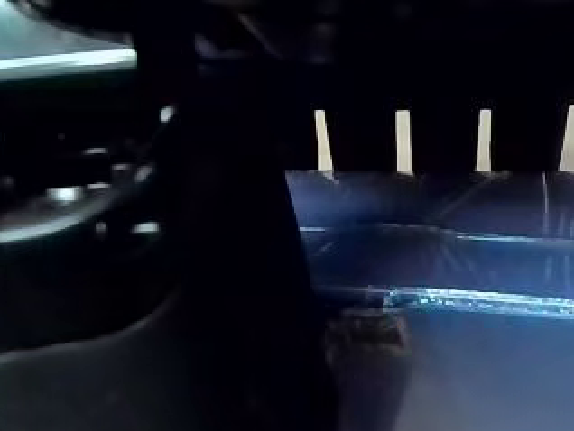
sensor-to-spot at pixel (484,426) distance (centimetres) = 8
dist the spot at pixel (194,33) to the spot at pixel (535,415) (centimetres) = 7
camera depth of the spot at pixel (511,265) (centimetres) = 7
the spot at pixel (535,415) observed depth (centimetres) = 7
range the spot at pixel (461,244) to the spot at pixel (342,233) (centimetres) = 2
camera range to the spot at pixel (461,244) (centimetres) = 7
the spot at pixel (194,33) distance from viewpoint (centimetres) = 6
the spot at pixel (342,233) distance to camera (centimetres) = 8
